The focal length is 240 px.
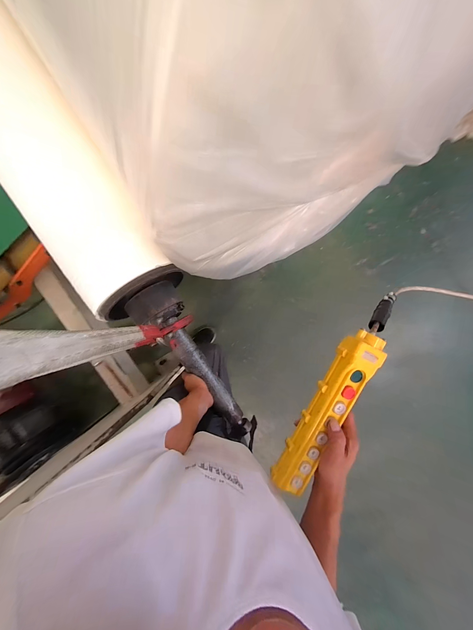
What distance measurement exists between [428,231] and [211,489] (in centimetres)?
205.4

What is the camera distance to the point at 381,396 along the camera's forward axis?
1887mm

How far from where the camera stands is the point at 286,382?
156.8 cm

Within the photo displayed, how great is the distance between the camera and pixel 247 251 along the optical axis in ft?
3.063

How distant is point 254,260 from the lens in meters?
1.051

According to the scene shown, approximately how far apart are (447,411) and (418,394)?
0.201 meters

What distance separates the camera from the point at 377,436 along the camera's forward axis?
1.916 meters

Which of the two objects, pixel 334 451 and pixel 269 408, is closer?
pixel 334 451

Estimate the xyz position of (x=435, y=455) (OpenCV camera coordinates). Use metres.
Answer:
(1.244, 0.878, 1.486)

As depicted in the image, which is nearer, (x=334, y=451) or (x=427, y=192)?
(x=334, y=451)

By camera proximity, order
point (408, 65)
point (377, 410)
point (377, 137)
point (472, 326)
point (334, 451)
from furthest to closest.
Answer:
point (377, 410) → point (472, 326) → point (377, 137) → point (408, 65) → point (334, 451)

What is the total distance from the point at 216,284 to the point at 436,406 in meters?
1.561

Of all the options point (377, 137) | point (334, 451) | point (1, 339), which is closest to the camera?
point (1, 339)

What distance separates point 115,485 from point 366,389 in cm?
223.9

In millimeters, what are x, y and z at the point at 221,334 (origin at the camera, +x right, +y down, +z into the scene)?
(-98, 123, 1527)

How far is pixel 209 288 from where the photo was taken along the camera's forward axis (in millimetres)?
1453

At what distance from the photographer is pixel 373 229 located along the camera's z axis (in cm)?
152.9

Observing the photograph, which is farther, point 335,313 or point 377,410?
point 377,410

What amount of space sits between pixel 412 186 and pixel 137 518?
188.4cm

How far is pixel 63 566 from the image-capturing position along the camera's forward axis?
0.116 meters

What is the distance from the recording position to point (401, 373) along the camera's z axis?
1734 mm

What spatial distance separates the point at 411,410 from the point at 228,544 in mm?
1955

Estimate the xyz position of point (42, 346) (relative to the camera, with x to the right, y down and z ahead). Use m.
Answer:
(-0.161, 0.026, 0.198)
